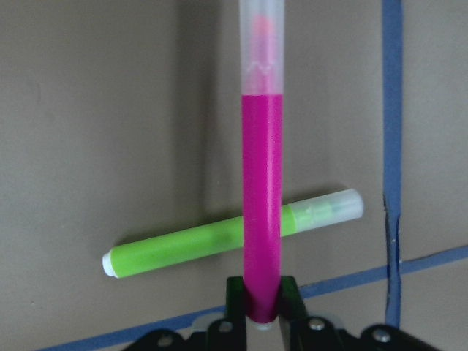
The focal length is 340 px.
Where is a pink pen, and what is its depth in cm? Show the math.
Position in the image: (262, 16)
Edge pixels: (243, 161), (281, 161)
Apparent size = 281 − 243 = 38 px
Real size ≈ 1.4 cm
Depth = focal length × real size ÷ apparent size = 340 × 1.4 ÷ 38 = 12.5 cm
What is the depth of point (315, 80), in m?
0.16
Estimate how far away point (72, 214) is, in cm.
16.9
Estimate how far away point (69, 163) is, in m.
0.16
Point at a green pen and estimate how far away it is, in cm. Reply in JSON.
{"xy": [127, 259], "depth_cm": 17.0}
